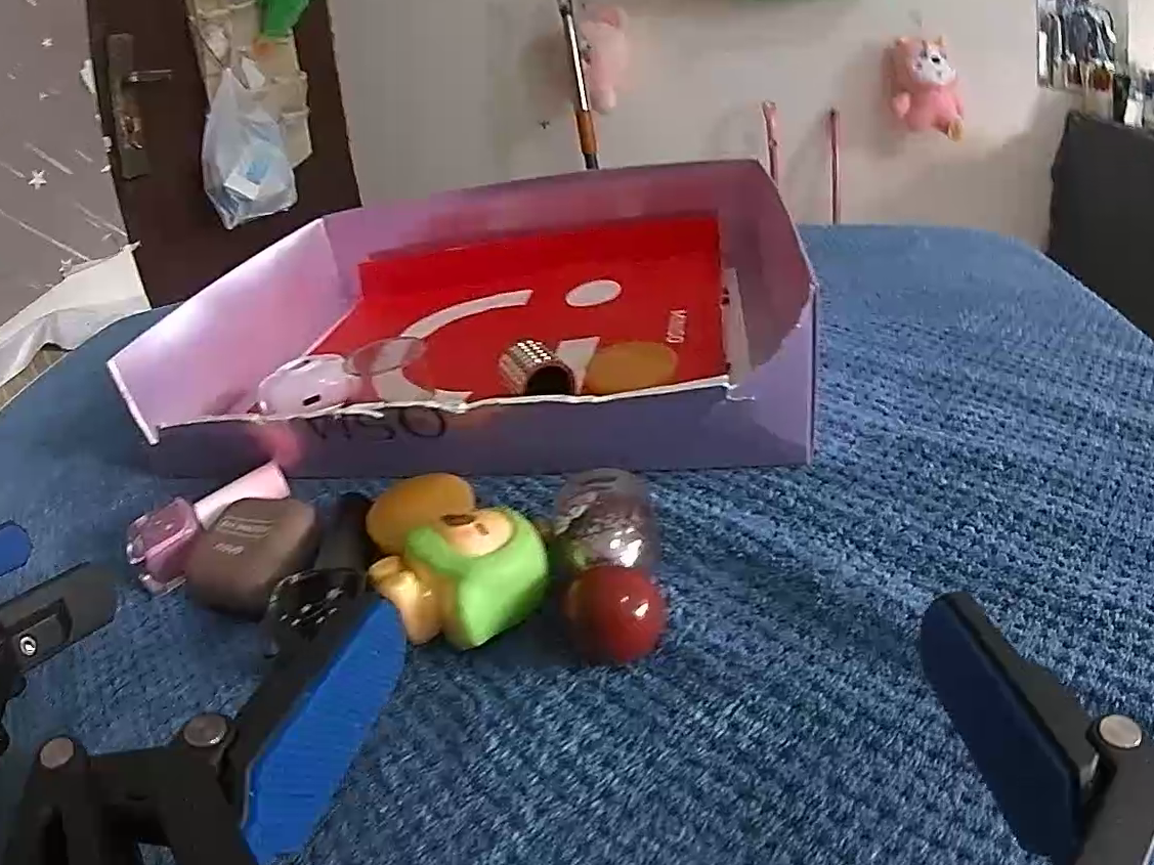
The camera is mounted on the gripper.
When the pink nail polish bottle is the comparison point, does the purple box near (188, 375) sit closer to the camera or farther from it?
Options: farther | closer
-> farther
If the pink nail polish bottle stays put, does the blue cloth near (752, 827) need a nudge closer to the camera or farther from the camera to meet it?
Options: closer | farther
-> farther
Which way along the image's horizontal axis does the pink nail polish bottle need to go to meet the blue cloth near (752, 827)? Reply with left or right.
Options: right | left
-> right
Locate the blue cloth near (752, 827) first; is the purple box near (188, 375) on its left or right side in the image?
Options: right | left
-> left
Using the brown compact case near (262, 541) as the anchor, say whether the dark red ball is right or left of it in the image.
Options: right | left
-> right
